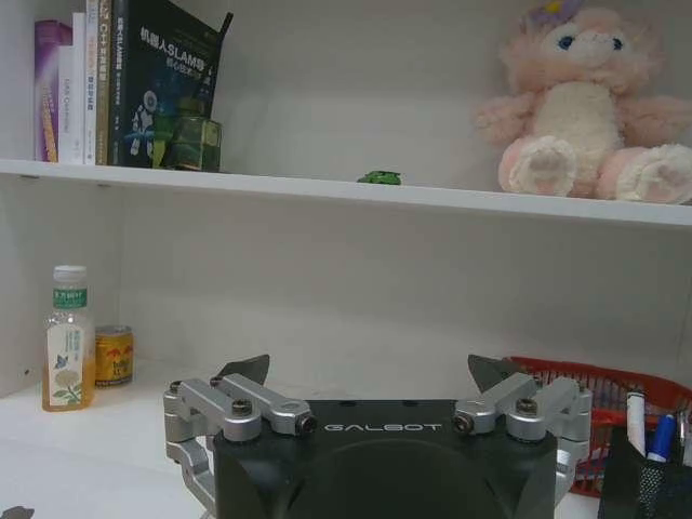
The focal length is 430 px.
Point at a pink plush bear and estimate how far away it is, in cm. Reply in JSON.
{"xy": [582, 137], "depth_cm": 48.8}
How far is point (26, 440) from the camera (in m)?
0.526
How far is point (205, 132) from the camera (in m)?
0.618
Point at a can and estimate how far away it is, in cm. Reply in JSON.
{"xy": [114, 340], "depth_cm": 67.1}
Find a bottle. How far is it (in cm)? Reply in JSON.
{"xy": [70, 334], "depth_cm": 58.5}
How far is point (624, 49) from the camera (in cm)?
50.8
